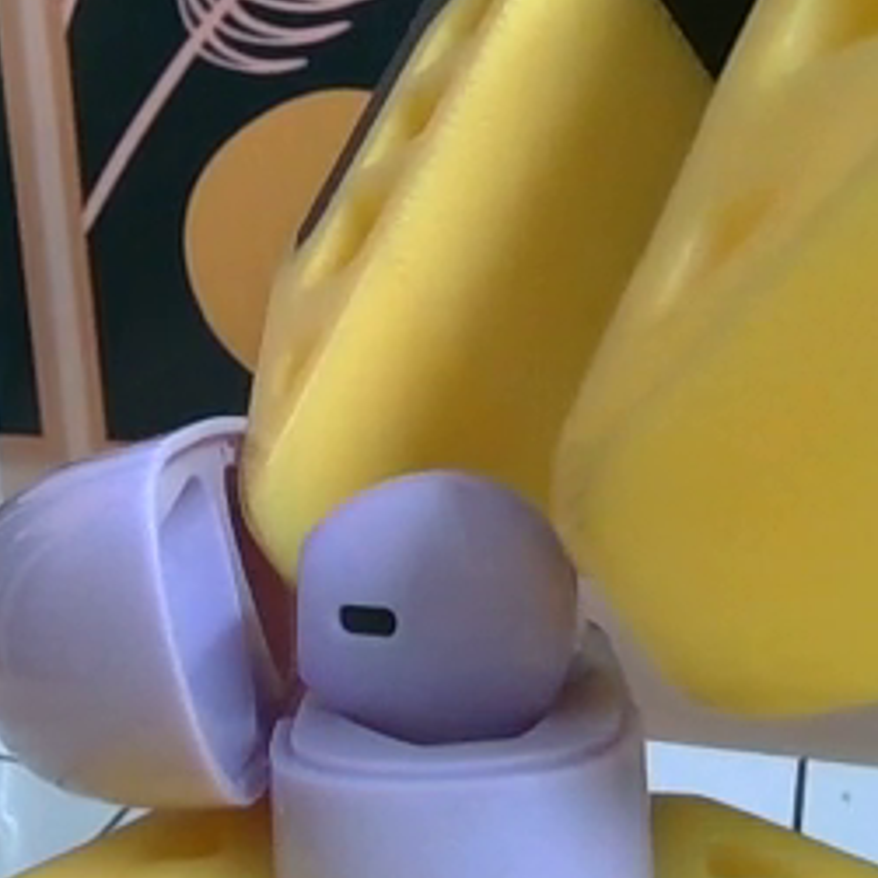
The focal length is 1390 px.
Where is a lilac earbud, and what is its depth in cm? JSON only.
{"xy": [439, 627], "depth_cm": 7.1}
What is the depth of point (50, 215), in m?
0.80
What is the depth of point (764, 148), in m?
0.06
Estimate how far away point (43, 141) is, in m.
0.79
